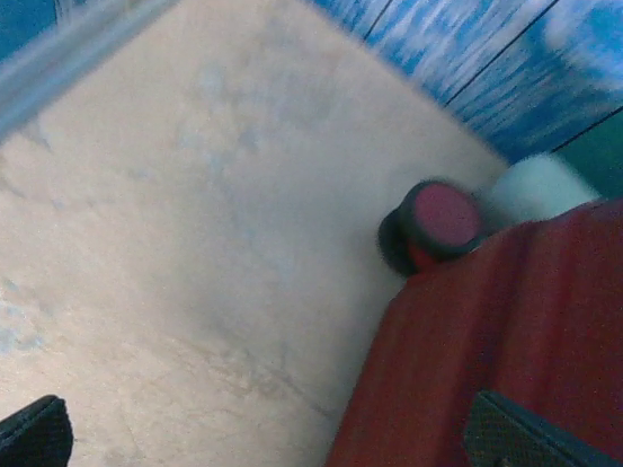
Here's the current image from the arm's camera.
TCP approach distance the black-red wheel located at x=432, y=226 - 18 cm
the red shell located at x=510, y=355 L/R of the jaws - right
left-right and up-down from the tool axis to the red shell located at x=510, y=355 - right: 9 cm; down: 3 cm
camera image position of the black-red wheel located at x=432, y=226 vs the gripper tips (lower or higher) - higher
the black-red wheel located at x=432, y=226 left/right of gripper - right
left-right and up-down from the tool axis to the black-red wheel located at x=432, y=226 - right: 10 cm; down: 3 cm
